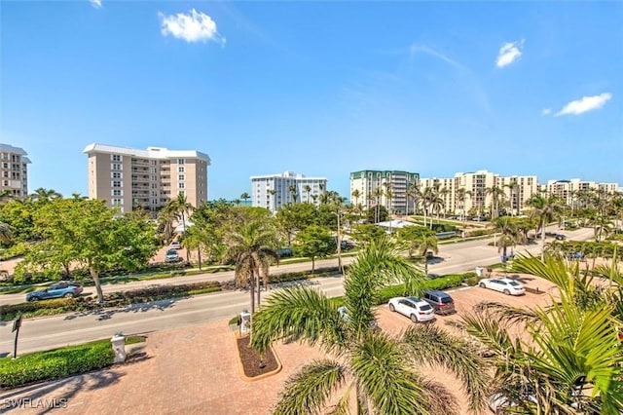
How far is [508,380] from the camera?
4.57 m

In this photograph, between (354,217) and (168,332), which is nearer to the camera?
(168,332)

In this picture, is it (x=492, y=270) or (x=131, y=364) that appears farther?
(x=492, y=270)

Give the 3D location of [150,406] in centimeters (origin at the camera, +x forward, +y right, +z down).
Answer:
(1108, -606, 748)

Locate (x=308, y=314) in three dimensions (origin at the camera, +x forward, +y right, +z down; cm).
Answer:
(686, -8, 248)

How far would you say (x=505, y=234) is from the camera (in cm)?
3167

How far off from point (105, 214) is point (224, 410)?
54.4ft

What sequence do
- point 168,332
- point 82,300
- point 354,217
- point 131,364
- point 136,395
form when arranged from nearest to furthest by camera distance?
point 136,395 < point 131,364 < point 168,332 < point 82,300 < point 354,217

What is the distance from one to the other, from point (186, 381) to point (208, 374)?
0.94 metres

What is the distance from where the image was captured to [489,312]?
5.68 metres

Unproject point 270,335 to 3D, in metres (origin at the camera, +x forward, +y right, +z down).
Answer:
(6.66, -0.94, 2.89)

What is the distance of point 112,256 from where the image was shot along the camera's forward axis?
19344 mm

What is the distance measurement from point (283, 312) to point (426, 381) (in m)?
3.73

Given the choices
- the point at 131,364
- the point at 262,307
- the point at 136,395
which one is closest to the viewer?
the point at 262,307

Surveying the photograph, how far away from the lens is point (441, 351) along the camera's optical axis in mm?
6309

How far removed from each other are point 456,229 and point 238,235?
62025 millimetres

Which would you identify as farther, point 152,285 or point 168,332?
point 152,285

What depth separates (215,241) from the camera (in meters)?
29.7

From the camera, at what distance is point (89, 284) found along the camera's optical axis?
27.2m

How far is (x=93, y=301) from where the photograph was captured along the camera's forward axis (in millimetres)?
22250

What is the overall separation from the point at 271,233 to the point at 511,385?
43.8ft

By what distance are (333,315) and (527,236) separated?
60001 millimetres

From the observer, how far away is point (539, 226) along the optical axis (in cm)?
4706
